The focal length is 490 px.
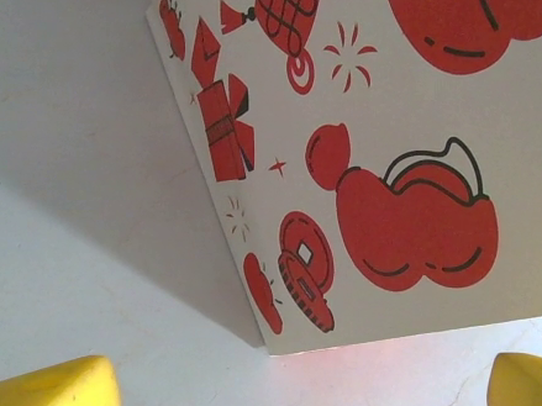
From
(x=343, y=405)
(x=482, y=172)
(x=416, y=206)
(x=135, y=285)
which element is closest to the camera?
(x=482, y=172)

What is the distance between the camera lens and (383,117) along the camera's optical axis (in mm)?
145

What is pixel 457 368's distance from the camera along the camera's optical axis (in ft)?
0.975

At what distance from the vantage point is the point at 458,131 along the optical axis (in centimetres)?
12.4

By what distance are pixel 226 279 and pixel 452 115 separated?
160mm

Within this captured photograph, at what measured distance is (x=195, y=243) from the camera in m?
0.254

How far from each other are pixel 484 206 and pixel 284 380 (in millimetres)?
163

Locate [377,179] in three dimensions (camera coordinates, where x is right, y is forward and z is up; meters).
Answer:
(0.034, 0.153, 0.008)

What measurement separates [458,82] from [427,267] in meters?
0.055

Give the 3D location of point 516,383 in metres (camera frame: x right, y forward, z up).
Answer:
(0.042, 0.081, -0.031)

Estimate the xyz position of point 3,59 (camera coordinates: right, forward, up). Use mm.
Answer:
(-132, 244, 71)

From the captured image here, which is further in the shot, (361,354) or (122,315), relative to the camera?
(361,354)

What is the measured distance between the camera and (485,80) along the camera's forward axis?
0.379ft

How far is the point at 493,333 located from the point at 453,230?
0.743 ft

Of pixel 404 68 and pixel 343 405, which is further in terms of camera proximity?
pixel 343 405

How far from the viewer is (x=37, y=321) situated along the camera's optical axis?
0.213m

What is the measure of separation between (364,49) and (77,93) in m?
0.169

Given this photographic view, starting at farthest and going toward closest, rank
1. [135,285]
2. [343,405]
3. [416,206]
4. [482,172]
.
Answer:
[343,405], [135,285], [416,206], [482,172]

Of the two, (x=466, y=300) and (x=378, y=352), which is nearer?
(x=466, y=300)

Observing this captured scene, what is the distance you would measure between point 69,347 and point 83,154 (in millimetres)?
92

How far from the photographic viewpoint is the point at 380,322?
16.8cm

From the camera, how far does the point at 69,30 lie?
0.868 ft

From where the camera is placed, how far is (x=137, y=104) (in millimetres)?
267
